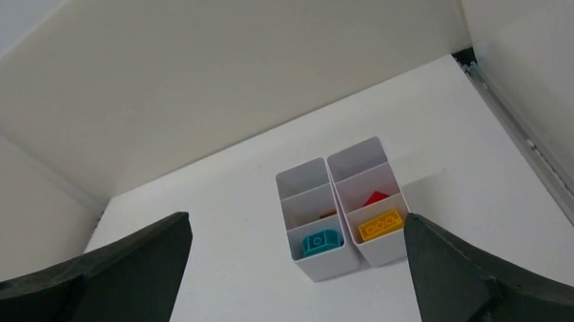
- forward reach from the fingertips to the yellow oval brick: 8.9 inches.
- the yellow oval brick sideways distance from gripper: Right 4.8 inches.
